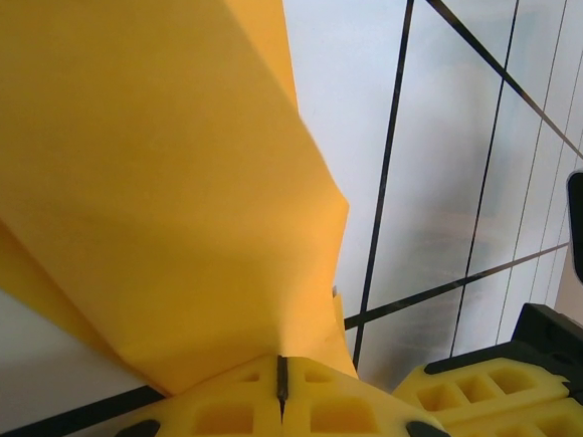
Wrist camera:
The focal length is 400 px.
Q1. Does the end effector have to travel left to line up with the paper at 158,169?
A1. yes

